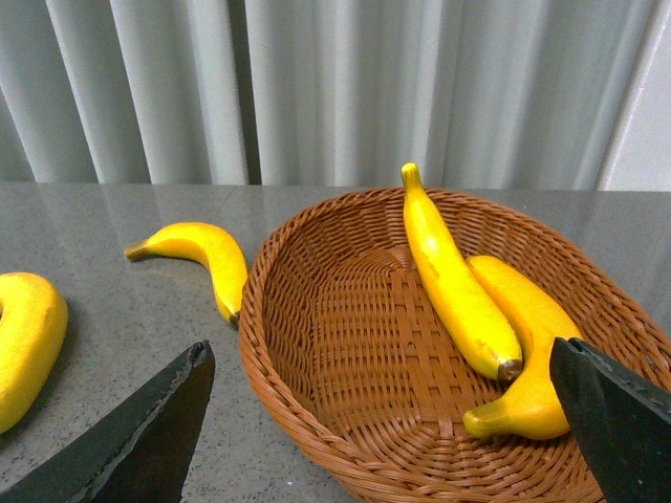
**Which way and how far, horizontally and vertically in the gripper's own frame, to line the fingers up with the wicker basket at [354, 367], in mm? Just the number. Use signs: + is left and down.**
(-5, 148)

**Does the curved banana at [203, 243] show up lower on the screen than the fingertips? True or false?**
false

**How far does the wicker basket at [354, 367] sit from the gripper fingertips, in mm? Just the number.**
205

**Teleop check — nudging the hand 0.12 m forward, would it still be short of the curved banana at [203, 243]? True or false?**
true

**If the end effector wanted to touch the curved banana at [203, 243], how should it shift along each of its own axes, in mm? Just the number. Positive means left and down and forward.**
(138, 124, 283)

